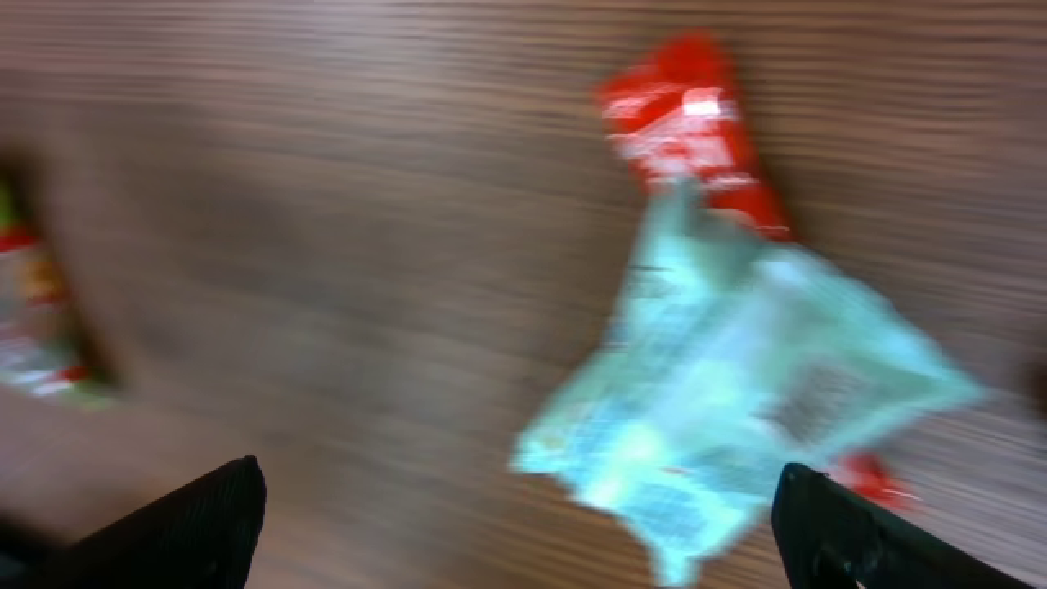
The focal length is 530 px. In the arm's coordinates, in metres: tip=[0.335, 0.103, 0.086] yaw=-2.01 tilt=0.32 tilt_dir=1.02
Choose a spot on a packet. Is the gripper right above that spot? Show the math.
Packet: at (44, 370)
Going straight down, the gripper lands at: (610, 292)
Error right in the picture ≈ -0.291 m
Error up in the picture ≈ -0.077 m
Picture right, in the arm's axes = (cos(yaw), sin(yaw)) = (cos(-2.01), sin(-2.01)) = (-0.425, -0.905)
Picture up, in the arm's axes = (-sin(yaw), cos(yaw)) = (0.905, -0.425)
Move = error right * picture right + error up * picture up = -0.291 * (-0.425, -0.905) + (-0.077) * (0.905, -0.425) = (0.054, 0.296) m
Goal = tip + move = (0.335, 0.103) + (0.054, 0.296) = (0.389, 0.399) m
Length of the move = sqrt(0.054^2 + 0.296^2) = 0.301 m
Lined up (within 0.02 m)? 0.301 >= 0.02, so no
